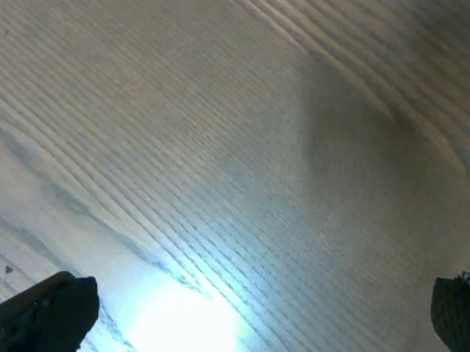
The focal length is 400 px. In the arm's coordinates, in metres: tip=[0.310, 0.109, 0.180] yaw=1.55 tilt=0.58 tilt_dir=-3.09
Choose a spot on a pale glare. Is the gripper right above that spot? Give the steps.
Pale glare: at (183, 325)
Going straight down, the gripper lands at: (276, 237)
Offset right in the picture ≈ -0.066 m
Offset up in the picture ≈ -0.063 m
Picture right, in the arm's axes = (cos(yaw), sin(yaw)) = (cos(1.55), sin(1.55)) = (0.021, 1.000)
Picture up, in the arm's axes = (-sin(yaw), cos(yaw)) = (-1.000, 0.021)
Move = offset right × picture right + offset up × picture up = -0.066 × (0.021, 1.000) + (-0.063) × (-1.000, 0.021) = (0.062, -0.067) m
New position = tip + move = (0.310, 0.109) + (0.062, -0.067) = (0.372, 0.042) m
Length of the move = √(0.062² + (-0.067)²) = 0.091 m
Lined up (within 0.02 m)? 0.091 ≥ 0.02, so no
